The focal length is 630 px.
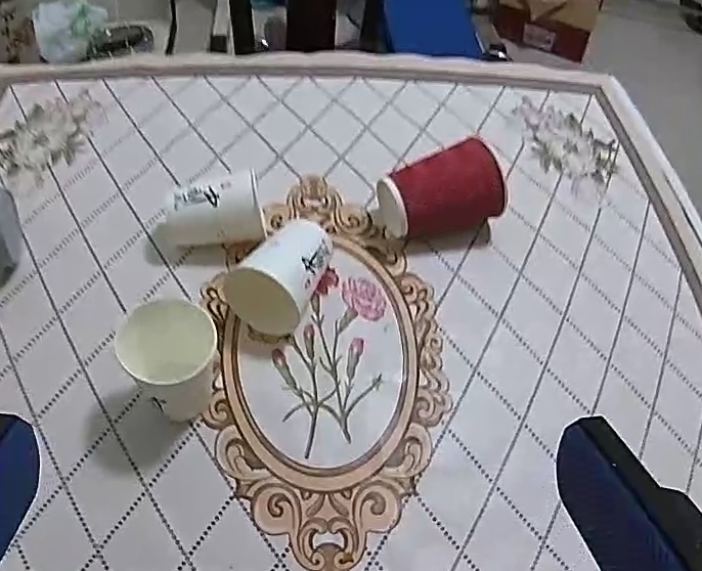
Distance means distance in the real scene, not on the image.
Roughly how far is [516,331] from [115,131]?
1.612 feet

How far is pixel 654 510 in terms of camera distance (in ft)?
0.286

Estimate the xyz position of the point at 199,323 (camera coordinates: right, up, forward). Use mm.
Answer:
(-109, -28, 444)

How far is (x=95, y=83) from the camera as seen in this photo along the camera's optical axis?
0.734 meters

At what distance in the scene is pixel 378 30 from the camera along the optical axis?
141.2 centimetres

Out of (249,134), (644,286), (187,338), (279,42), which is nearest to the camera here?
(187,338)

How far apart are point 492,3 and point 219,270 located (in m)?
2.040

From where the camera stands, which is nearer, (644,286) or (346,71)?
(644,286)

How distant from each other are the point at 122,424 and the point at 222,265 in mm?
180

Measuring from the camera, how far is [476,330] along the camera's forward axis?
56.6cm

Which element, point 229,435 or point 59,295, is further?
point 59,295

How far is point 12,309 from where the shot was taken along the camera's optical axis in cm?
52.4

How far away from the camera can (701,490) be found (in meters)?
0.481

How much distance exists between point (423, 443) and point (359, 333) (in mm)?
114

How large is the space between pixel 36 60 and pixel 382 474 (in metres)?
1.114

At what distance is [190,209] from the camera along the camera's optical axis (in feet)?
1.804

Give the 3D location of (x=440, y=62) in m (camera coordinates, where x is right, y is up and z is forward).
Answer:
(0.126, 0.301, 0.818)

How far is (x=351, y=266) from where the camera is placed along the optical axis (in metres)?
0.595

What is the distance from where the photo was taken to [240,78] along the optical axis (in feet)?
2.490

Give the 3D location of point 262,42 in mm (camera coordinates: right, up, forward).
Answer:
(-224, 629, 1540)

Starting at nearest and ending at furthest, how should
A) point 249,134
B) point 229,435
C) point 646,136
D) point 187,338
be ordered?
point 187,338 → point 229,435 → point 249,134 → point 646,136

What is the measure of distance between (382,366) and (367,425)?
5.6 cm

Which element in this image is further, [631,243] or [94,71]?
[94,71]
